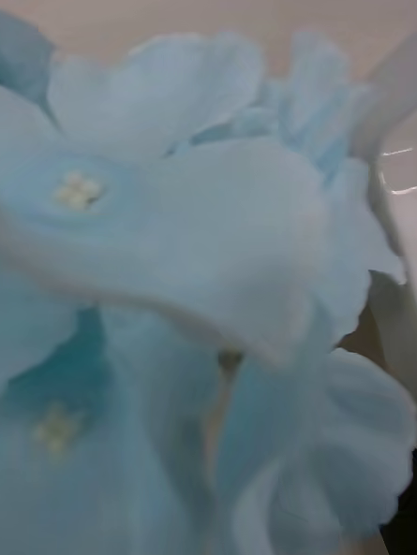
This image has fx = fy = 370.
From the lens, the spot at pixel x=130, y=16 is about six inches away.
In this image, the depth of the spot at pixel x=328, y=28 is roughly six inches.
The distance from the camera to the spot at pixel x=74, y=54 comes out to six inches.
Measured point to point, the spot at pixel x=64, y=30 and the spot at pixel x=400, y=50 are six inches apart.
